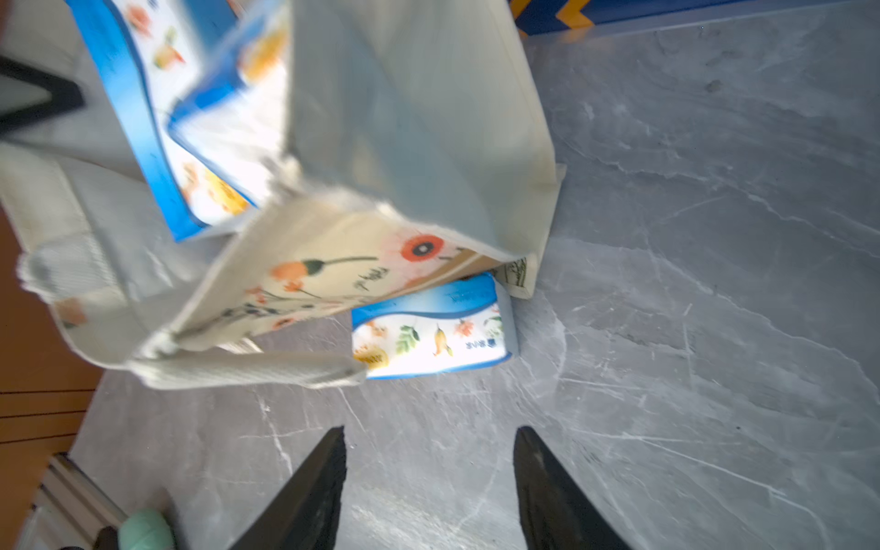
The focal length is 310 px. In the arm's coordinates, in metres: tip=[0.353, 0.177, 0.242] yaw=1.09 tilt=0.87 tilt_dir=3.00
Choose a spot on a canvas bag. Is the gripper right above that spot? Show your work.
Canvas bag: pixel (148, 300)
Going straight down, the gripper lands at: (520, 408)
Gap right in the picture: about -0.213 m
Gap up in the picture: about 0.065 m
Picture right, in the arm's axes = (cos(yaw), sin(yaw)) = (cos(1.09), sin(1.09)) = (0.462, 0.887)
Picture up, in the arm's axes = (-sin(yaw), cos(yaw)) = (-0.887, 0.462)
Move = gap right * picture right + gap up * picture up = -0.213 * (0.462, 0.887) + 0.065 * (-0.887, 0.462) = (-0.156, -0.159) m
Goal = tip + move = (0.353, 0.177) + (-0.156, -0.159) = (0.197, 0.018) m
Distance to move = sqrt((-0.156)^2 + (-0.159)^2) = 0.223 m
Lined up (within 0.02 m)? 0.223 >= 0.02, so no
